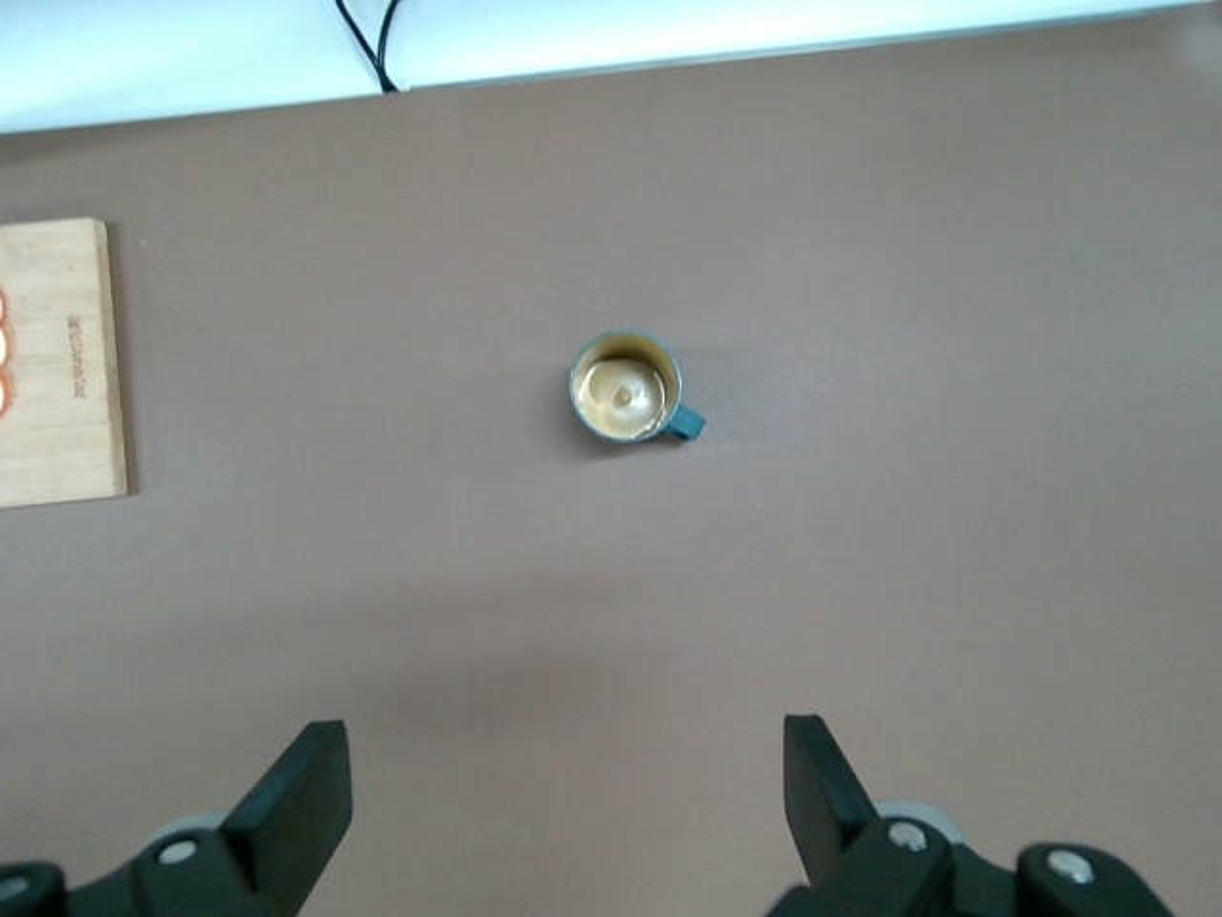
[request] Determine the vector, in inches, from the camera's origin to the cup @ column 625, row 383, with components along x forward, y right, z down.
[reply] [24.7, 0.3, -2.6]
